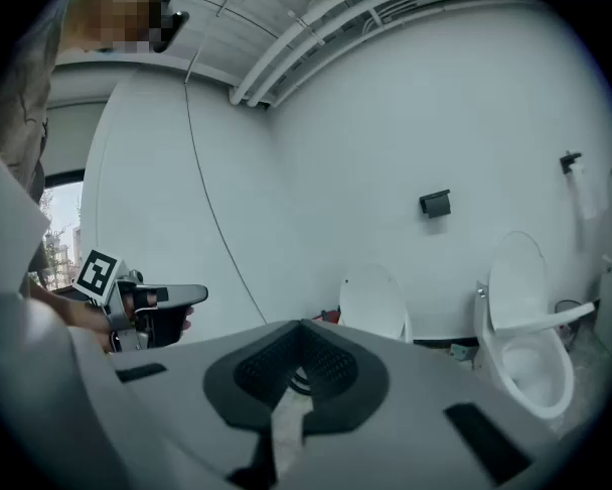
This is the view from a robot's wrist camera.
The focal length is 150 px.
**Of point x=415, y=226 and point x=266, y=140, is the latter farther from the camera? Reply YES or NO.**
YES.

**Based on this photo, what's the distance between point x=397, y=155 and point x=266, y=140, in cm? Roughly is fine. Reply in plain English.**
Going straight from point x=397, y=155 to point x=266, y=140 covers 126 cm.

**Compare point x=349, y=122 with point x=181, y=207: which one is closer to the camera? Reply in plain English.**
The nearer to the camera, of point x=349, y=122 and point x=181, y=207, is point x=181, y=207.

**Estimate the distance that separates point x=358, y=193 and point x=235, y=128. (in cm) Roughly is fine. Reply in plain English.**
Between point x=358, y=193 and point x=235, y=128, the distance is 124 cm.

**What's the 3D distance point x=181, y=207 to point x=349, y=122, in cm? Roughly is fine. Reply in plain English.**
The distance from point x=181, y=207 to point x=349, y=122 is 132 cm.

**If I'm looking through this camera, how far away is point x=397, y=155, in cm? Roughly is fine. Reply in plain English.**
The distance between the lens and point x=397, y=155 is 83 cm.

